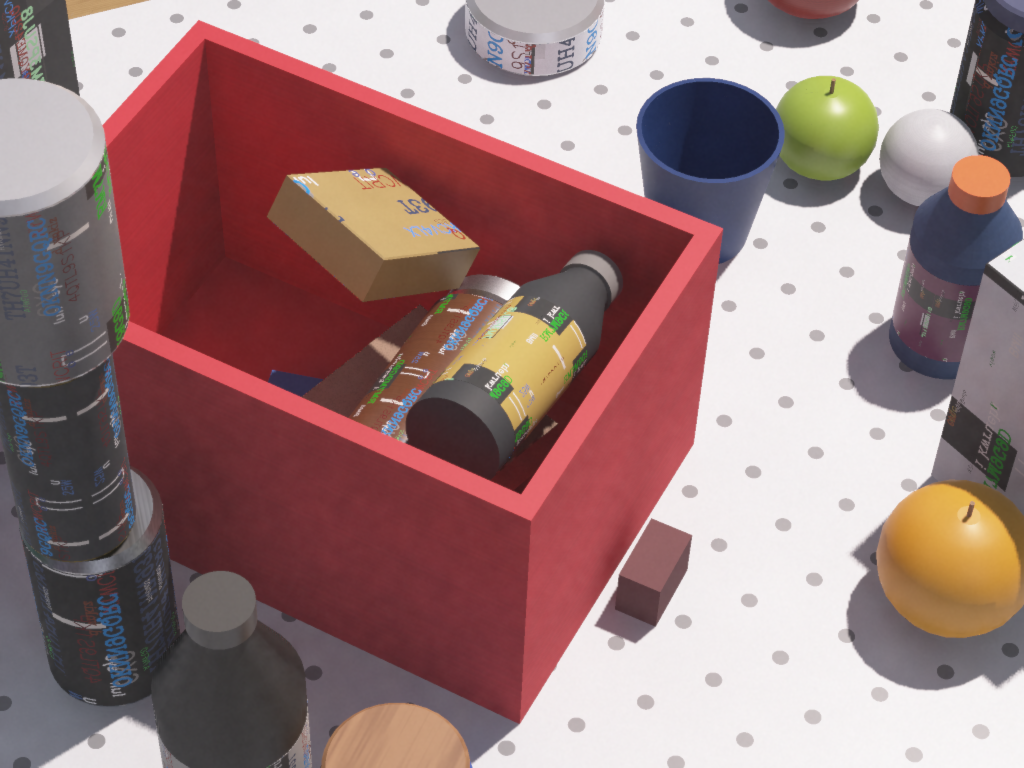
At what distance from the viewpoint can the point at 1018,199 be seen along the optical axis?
1451 mm

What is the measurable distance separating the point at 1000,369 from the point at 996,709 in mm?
169

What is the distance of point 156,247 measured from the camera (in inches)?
51.85

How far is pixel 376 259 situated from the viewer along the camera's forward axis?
46.25 inches

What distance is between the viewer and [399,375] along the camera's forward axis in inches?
47.14

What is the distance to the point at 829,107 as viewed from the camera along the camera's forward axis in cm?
141.6

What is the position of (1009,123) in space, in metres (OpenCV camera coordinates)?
(0.286, -0.150, 1.422)

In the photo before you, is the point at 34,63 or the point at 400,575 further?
the point at 34,63

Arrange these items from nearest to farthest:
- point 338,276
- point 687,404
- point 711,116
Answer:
point 338,276, point 687,404, point 711,116

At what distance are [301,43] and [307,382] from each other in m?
0.287

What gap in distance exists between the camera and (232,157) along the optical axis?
52.49 inches

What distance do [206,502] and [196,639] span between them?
211 mm

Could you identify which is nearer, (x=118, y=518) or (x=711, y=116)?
(x=118, y=518)

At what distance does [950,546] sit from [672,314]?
0.181 m

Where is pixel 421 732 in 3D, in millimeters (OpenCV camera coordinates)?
(-40, 154, 1096)

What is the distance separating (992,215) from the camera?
1.285 metres

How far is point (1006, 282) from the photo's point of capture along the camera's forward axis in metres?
1.184
